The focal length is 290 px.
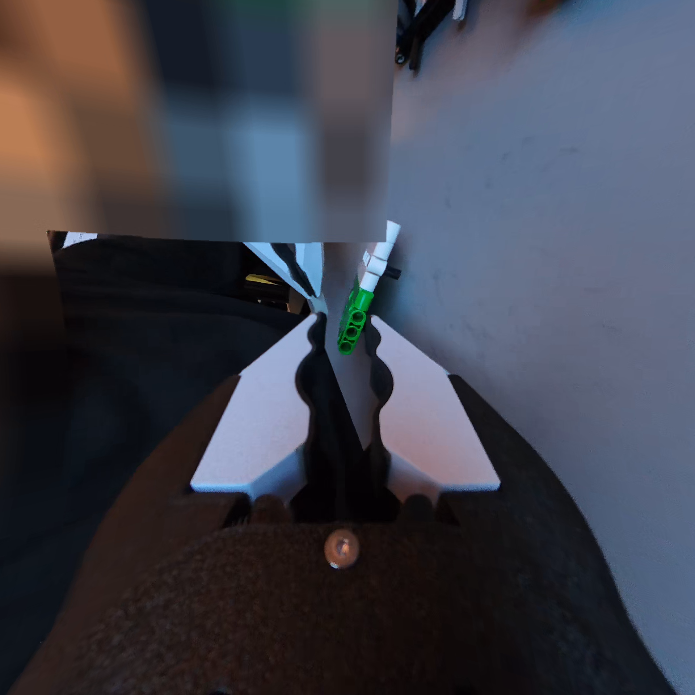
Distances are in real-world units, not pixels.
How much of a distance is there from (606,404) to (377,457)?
0.200 feet

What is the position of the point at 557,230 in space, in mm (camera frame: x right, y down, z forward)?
(64, -36, 90)

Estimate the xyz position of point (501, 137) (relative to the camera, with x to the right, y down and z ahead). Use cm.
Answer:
(5.8, -8.0, 11.0)

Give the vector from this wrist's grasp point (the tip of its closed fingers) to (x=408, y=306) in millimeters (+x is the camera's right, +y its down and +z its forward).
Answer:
(33, -6, 2)

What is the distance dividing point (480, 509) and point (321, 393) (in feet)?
0.667

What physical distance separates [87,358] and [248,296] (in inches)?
8.99

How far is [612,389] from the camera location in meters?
0.075

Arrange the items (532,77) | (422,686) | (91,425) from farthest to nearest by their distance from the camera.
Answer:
(91,425), (532,77), (422,686)

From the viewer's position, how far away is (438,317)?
133mm

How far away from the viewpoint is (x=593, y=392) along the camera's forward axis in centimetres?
7.8

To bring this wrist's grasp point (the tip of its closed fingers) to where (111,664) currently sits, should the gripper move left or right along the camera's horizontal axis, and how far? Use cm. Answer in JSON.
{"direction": "left", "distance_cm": 3.0}

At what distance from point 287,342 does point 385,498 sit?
10.7 cm

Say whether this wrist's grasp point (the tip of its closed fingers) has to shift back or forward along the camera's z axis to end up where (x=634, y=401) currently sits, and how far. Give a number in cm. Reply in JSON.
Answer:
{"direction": "back", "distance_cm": 8.1}

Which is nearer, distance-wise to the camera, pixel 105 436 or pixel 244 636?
pixel 244 636

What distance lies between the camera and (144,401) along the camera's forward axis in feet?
0.868

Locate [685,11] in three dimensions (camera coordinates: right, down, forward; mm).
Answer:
(79, -78, 68)

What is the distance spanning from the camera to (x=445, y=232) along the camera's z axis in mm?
133

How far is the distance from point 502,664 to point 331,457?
0.694 feet

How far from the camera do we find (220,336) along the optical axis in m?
0.324

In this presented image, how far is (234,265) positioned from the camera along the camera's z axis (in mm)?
433

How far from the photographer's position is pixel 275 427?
0.077 m

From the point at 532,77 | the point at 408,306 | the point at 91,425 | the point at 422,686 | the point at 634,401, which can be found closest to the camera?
the point at 422,686

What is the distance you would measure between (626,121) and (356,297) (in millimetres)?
99

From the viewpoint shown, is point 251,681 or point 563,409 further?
point 563,409

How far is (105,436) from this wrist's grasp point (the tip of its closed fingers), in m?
0.237

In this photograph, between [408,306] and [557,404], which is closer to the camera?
[557,404]

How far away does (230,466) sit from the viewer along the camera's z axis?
0.067 metres
